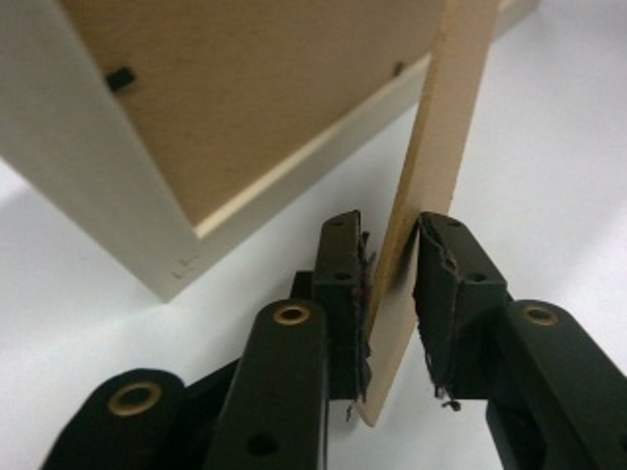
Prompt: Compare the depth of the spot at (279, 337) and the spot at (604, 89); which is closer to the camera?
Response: the spot at (279, 337)

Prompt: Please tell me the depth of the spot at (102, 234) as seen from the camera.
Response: around 4.6 inches

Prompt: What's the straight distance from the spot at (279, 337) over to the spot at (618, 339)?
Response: around 5.3 inches

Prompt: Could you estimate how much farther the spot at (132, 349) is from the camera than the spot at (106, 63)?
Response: around 2.4 inches

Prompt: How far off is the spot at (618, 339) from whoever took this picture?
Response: around 5.5 inches

